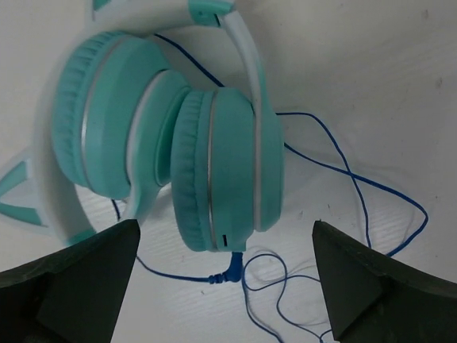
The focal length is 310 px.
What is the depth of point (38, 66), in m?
0.21
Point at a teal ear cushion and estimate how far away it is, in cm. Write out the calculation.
Position in the image: (80, 69)
Endpoints: (63, 172), (96, 36)
Size in the image = sqrt((96 - 63)^2 + (172 - 36)^2) = 140 px
Actual size: about 6.7 cm
Distance from the camera = focal length * actual size / size in the image = 310 * 6.7 / 140 = 14.8 cm
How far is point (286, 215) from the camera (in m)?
0.22
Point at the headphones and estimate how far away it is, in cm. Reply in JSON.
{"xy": [124, 129], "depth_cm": 14.1}
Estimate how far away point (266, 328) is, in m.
0.25
